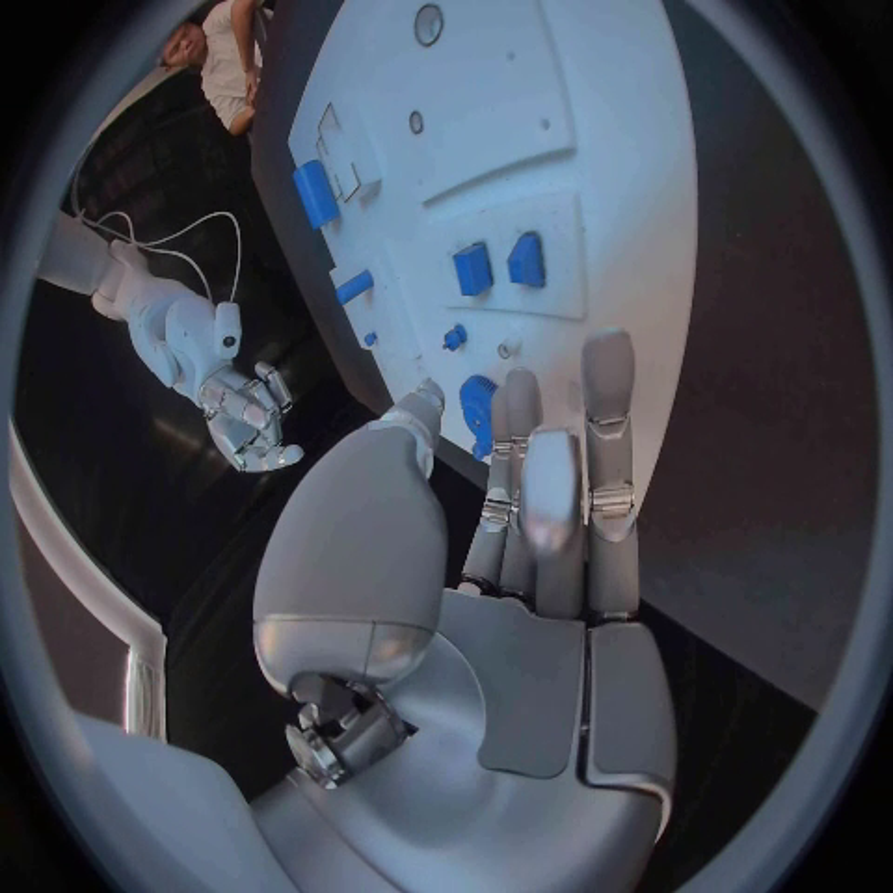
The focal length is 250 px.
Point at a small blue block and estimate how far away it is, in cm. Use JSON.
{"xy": [525, 261], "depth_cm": 10.9}
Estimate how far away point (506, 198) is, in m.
0.111
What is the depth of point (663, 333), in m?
0.094
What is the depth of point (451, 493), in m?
0.672
